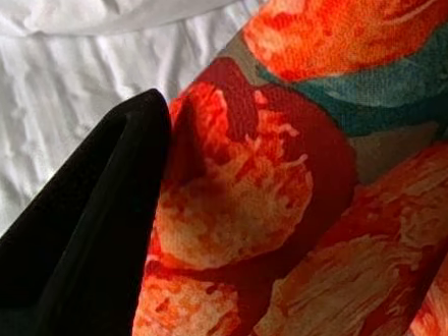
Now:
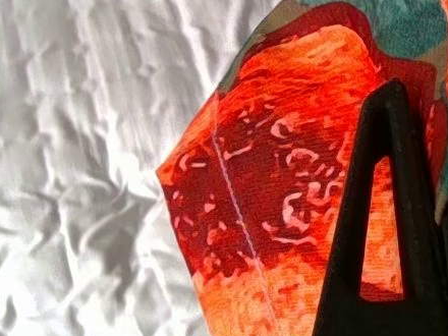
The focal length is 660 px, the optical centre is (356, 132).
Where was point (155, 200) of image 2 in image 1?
hidden
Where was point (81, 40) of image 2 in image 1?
[19, 104]
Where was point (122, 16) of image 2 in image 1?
[57, 79]
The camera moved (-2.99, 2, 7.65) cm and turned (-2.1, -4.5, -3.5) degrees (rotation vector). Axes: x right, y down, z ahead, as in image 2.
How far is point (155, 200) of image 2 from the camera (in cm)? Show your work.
In image 1: hidden, so can't triangulate
Depth ≈ 65.3 cm
